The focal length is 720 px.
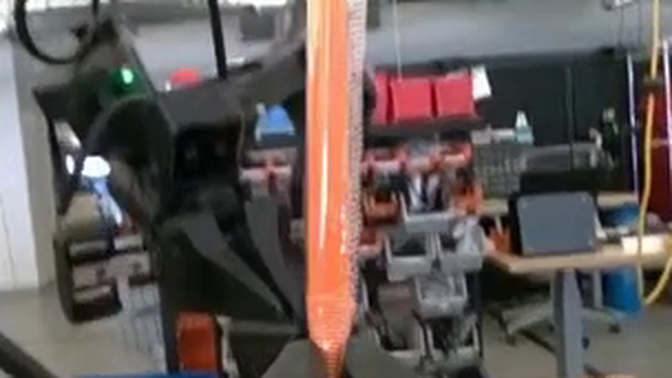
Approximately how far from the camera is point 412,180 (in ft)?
7.351

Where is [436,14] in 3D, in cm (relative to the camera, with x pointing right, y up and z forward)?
(64.1, 114.0, 491.0)

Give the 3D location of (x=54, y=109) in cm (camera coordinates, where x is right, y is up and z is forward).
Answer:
(-16.9, 4.8, 41.6)

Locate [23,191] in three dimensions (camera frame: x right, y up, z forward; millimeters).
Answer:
(-2181, -11, 4772)

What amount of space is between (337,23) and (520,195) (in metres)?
2.258

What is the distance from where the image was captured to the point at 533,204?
89.80 inches

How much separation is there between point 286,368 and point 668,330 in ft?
14.573

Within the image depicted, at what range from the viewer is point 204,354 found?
2652 millimetres

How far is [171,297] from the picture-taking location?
0.390m

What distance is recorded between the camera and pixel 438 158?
2260 millimetres

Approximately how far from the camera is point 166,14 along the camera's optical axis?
15.254 feet

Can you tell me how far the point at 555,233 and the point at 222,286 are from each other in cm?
205.1

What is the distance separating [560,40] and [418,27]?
952mm

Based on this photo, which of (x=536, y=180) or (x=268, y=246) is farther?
(x=536, y=180)

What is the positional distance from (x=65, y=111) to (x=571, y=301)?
2.354m

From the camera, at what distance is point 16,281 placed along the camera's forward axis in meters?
4.719

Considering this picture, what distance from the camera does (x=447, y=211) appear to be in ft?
7.398

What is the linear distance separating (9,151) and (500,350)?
3446 mm

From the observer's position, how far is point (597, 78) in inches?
189.88
